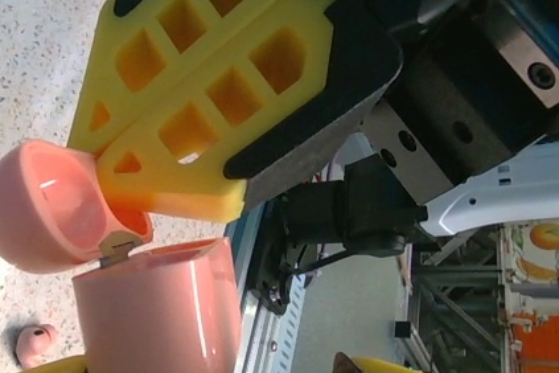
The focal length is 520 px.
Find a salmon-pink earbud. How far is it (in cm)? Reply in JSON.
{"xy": [35, 340], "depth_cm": 26.2}
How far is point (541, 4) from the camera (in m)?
0.096
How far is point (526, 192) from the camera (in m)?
0.384
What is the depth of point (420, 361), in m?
0.964
